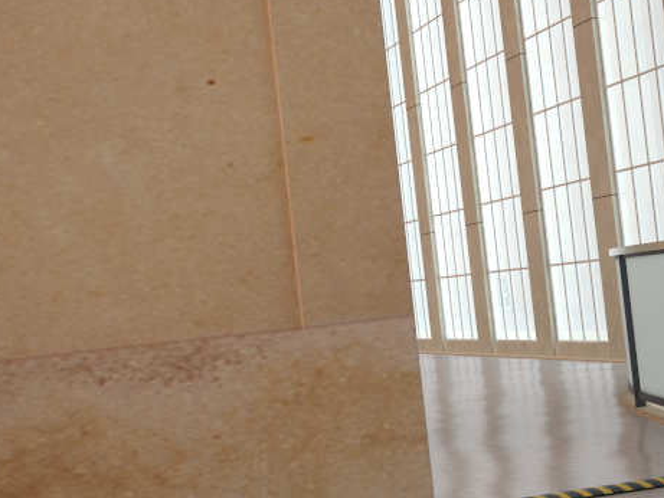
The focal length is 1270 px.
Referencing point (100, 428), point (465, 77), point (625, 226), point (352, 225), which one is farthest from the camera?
point (465, 77)

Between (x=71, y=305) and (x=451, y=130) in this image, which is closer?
(x=71, y=305)

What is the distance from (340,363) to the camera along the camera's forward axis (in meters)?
5.97

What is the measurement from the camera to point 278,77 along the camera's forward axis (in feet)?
19.6

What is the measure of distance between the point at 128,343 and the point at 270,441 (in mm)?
792

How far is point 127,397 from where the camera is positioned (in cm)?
567

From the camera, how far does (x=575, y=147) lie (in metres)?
26.9

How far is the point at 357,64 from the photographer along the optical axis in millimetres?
6088

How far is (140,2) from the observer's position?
5.84 meters

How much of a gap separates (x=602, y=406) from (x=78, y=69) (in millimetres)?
10231

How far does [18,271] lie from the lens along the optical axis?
18.4 ft

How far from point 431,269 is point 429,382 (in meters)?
14.3

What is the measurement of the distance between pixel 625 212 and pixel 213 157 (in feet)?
66.7

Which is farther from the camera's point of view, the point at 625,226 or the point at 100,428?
the point at 625,226

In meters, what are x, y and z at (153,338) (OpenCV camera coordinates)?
(-0.81, 0.41, 5.75)

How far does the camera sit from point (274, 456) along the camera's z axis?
19.2 feet

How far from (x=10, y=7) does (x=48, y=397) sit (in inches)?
69.3

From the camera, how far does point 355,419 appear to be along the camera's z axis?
5973 millimetres

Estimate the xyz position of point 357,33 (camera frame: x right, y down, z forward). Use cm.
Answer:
(12, -102, 610)

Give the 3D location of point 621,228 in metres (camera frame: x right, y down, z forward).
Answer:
(5.64, -0.41, 25.39)

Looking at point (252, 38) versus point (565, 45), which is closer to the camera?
point (252, 38)

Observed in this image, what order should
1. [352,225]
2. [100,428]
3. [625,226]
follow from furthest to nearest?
[625,226], [352,225], [100,428]

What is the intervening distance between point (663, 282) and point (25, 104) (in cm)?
846
